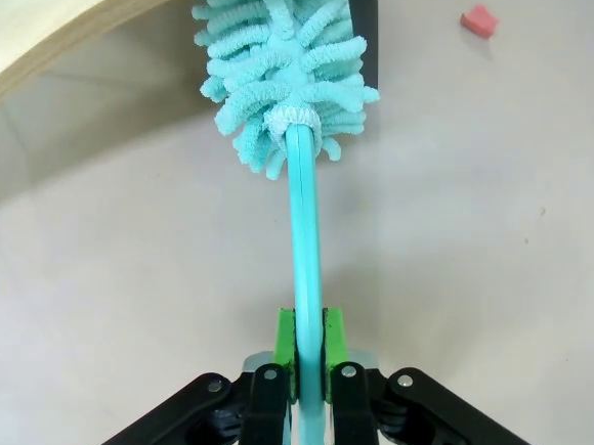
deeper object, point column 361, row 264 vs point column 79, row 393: Point column 79, row 393
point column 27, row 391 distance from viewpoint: 33.6 cm
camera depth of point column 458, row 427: 7.6 cm
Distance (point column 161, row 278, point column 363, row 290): 14.8 cm
